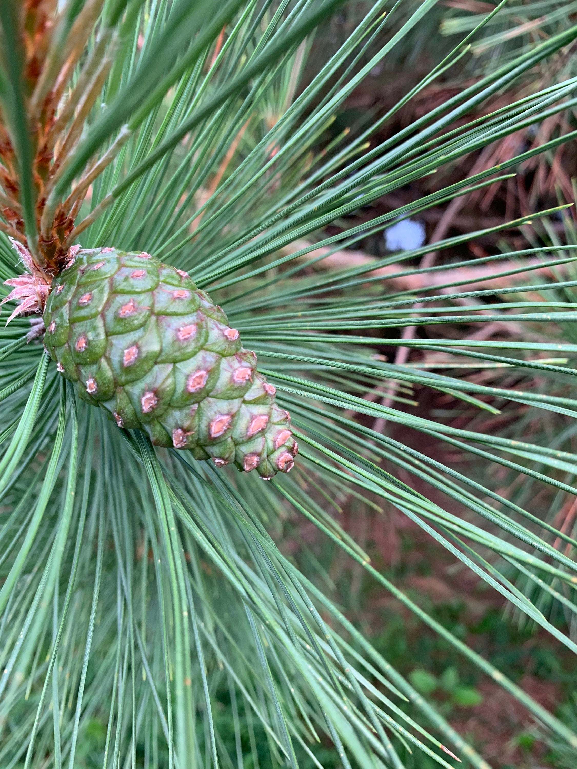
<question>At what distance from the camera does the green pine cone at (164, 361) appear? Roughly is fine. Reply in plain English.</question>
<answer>Seen from the camera, the green pine cone at (164, 361) lies at a depth of 13 cm.</answer>
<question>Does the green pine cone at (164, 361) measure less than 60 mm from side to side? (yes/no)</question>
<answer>Yes.</answer>
